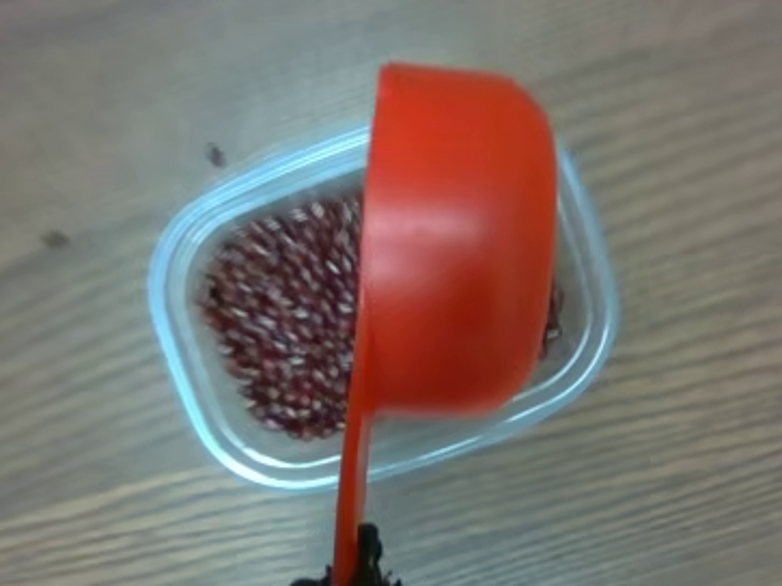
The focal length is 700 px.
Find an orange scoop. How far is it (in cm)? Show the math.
Position in the image: (457, 233)
Endpoints: (355, 324), (540, 340)
Size in pixels = √((540 - 355)² + (340 - 324)²) = 186 px
Actual size ≈ 2.8 cm
Distance from the camera = focal length · actual size / size in pixels = 700 · 2.8 / 186 = 10.5 cm
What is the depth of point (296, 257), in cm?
27.2
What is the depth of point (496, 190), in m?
0.098
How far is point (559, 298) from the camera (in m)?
0.271
